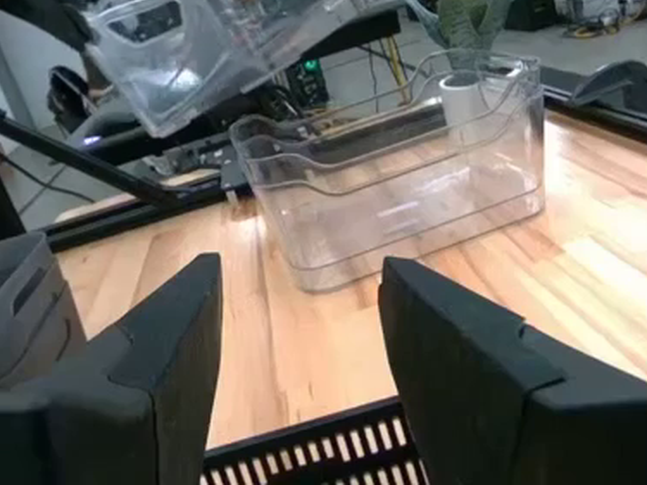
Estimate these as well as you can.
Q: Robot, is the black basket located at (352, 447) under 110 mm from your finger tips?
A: No
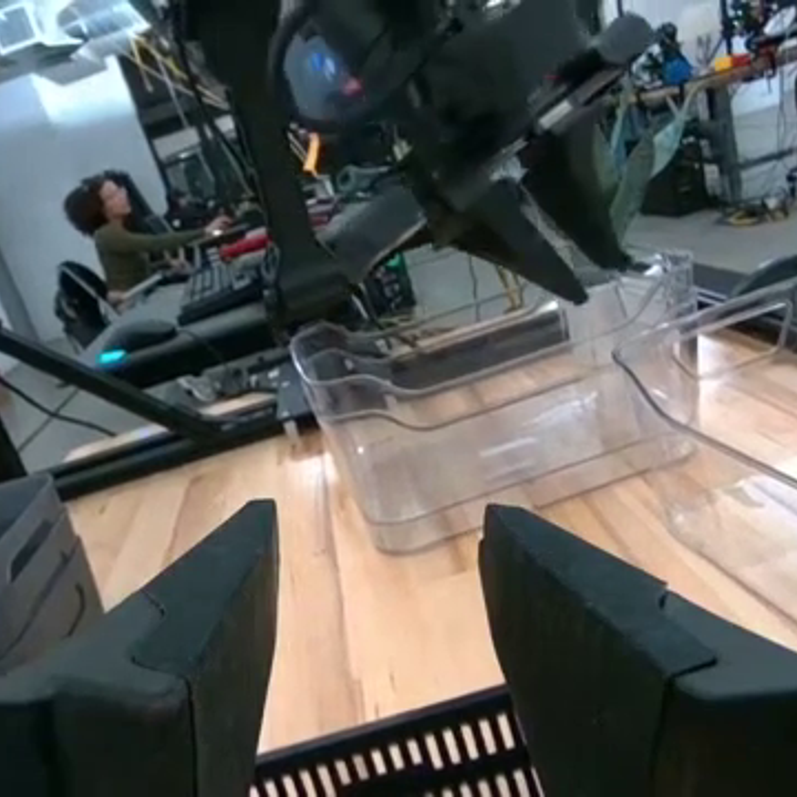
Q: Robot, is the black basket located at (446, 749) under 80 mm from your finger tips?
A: No
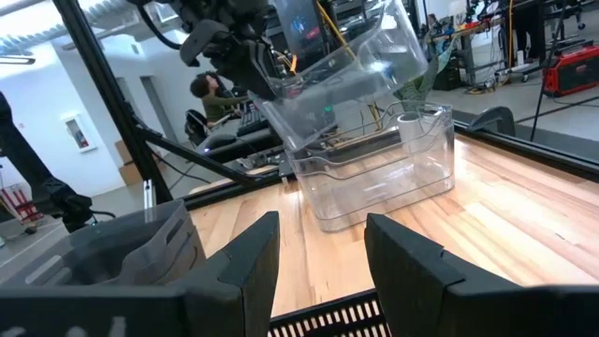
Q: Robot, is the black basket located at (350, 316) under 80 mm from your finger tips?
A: No
